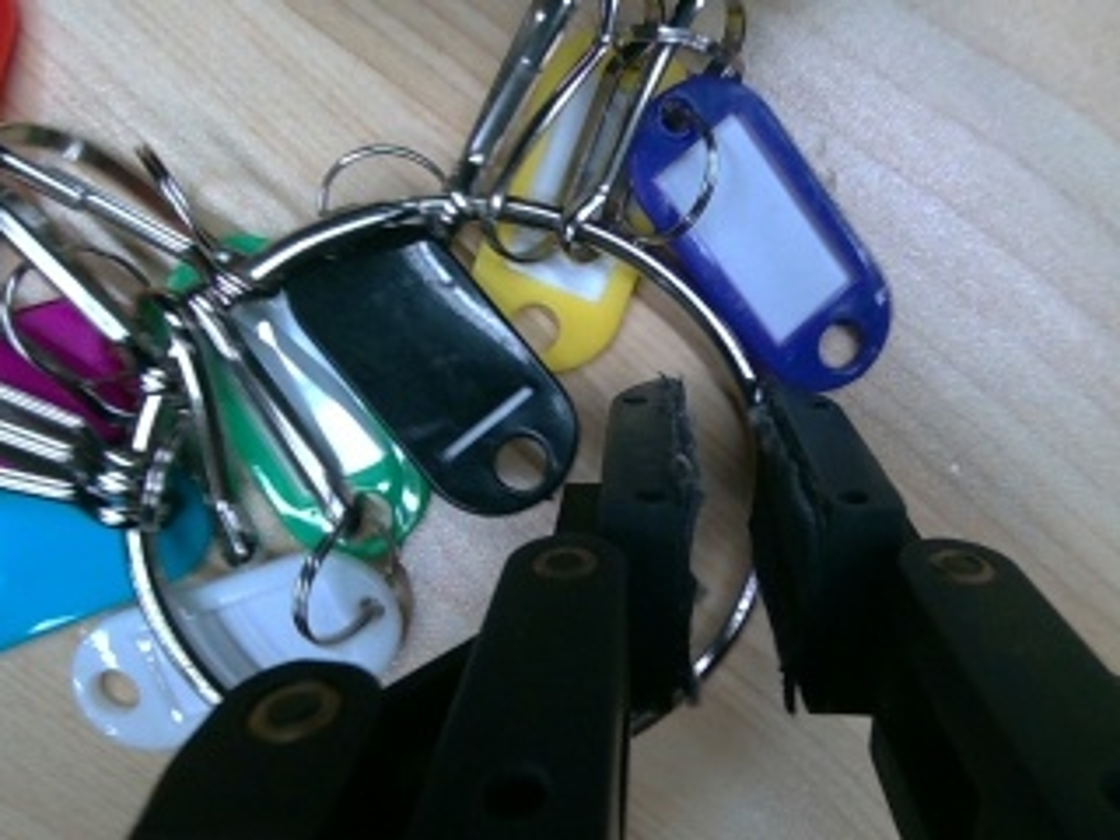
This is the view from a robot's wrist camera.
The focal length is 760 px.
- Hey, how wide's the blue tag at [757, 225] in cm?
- Somewhere near 2.1 centimeters.
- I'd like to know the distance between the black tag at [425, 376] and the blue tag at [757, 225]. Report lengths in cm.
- Best guess: 4.9 centimeters.
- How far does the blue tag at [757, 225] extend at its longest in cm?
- 4.7 centimeters end to end.
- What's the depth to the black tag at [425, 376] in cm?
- Around 9.8 centimeters.
